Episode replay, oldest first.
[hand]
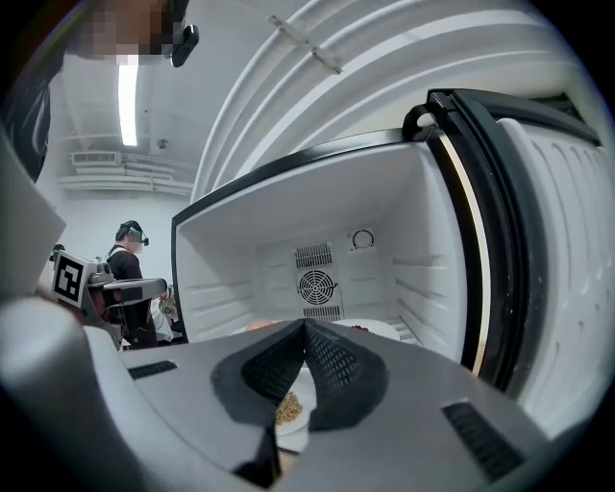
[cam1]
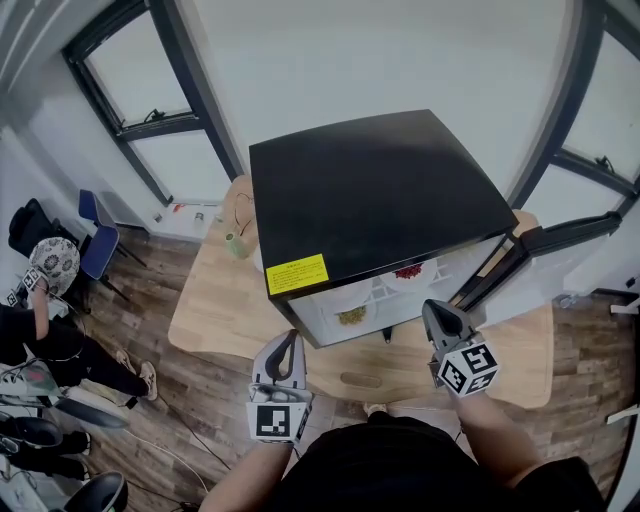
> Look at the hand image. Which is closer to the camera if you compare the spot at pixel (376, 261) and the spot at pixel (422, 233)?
The spot at pixel (422, 233).
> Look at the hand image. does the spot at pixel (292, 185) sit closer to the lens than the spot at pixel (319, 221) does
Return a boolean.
True
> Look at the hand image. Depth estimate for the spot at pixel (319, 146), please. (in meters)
About 0.132 meters.
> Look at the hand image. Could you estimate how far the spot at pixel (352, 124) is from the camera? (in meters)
About 0.619 meters.
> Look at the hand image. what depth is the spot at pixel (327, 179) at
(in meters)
About 0.149 meters.
